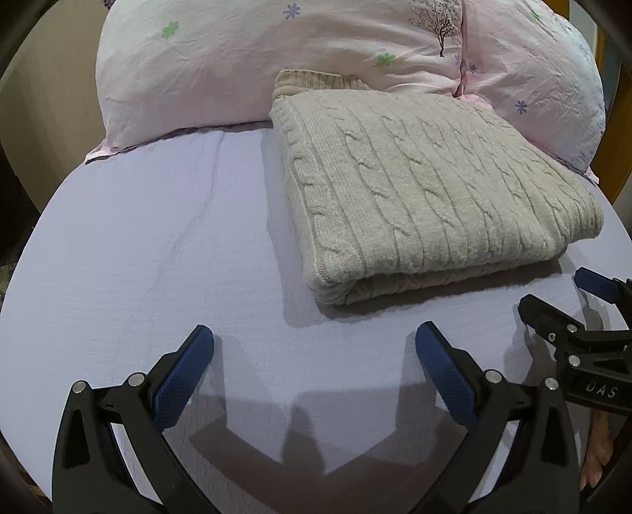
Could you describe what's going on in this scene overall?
A folded cable-knit garment lies on a bed covered with a pale sheet, with patterned pillows behind it. Black gripper fingers with dark blue pads reach in from the bottom and right edges, casting shadows across the sheet.
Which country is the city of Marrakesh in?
Marrakesh is in Morocco.
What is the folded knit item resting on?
A pale lavender sheet.
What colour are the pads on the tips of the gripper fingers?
The pads are dark blue.
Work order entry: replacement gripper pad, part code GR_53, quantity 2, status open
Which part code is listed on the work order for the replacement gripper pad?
The part code listed is GR_53.
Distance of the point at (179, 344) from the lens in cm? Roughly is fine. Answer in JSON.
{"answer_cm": 10}
